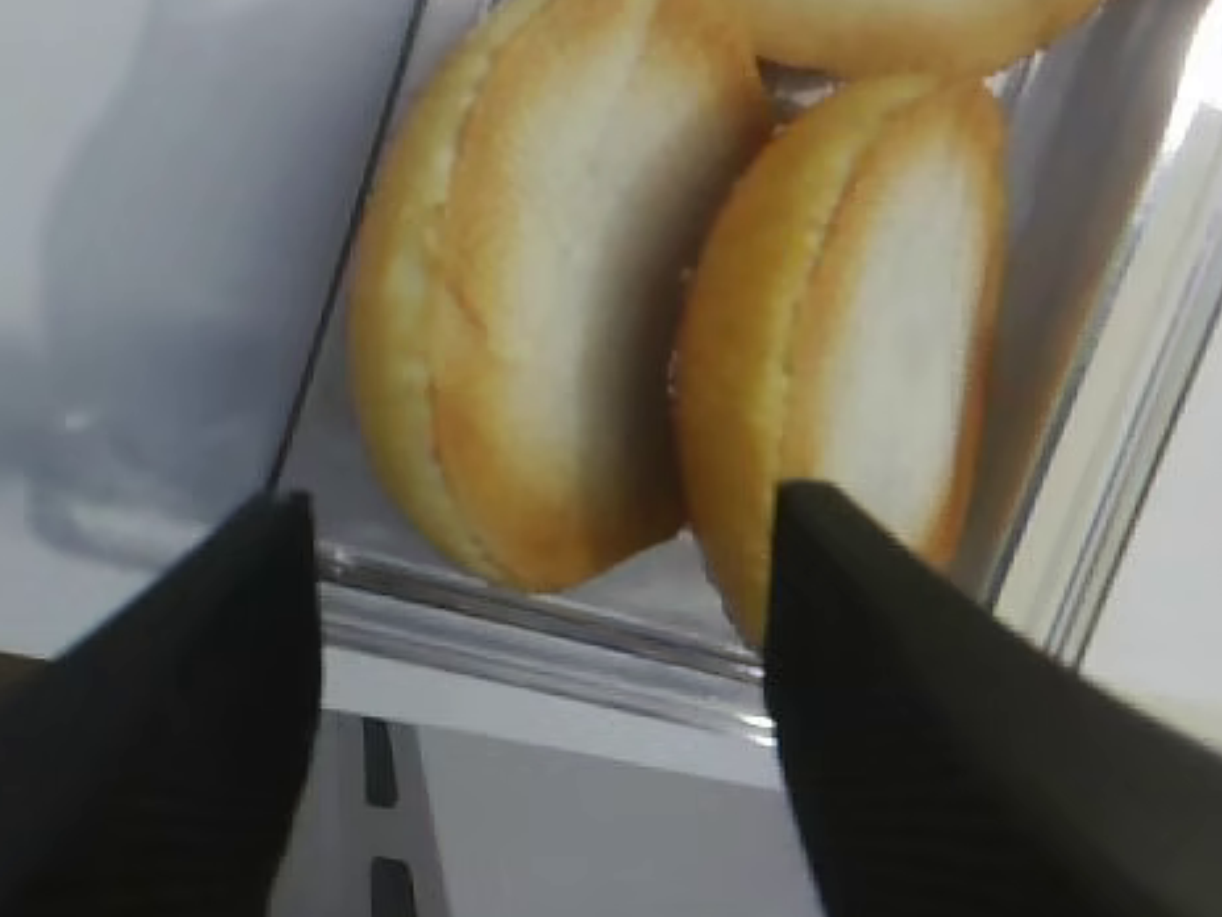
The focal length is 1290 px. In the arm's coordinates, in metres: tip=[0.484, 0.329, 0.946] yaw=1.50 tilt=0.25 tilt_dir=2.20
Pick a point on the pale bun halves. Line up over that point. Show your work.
Pale bun halves: at (557, 299)
Where the gripper would land: (468, 480)
Offset right in the image ~ 0.015 m
Offset up in the image ~ 0.020 m
Image right, in the arm's axes = (cos(yaw), sin(yaw)) = (cos(1.50), sin(1.50)) = (0.071, 0.997)
Image up, in the arm's axes = (-sin(yaw), cos(yaw)) = (-0.997, 0.071)
Move = offset right * image right + offset up * image up = 0.015 * (0.071, 0.997) + 0.020 * (-0.997, 0.071) = (-0.019, 0.016) m
Target = tip + move = (0.484, 0.329) + (-0.019, 0.016) = (0.465, 0.345) m
Length of the move = sqrt((-0.019)**2 + 0.016**2) = 0.025 m
Already lined up (within 0.02 m)? 0.025 >= 0.02, so no
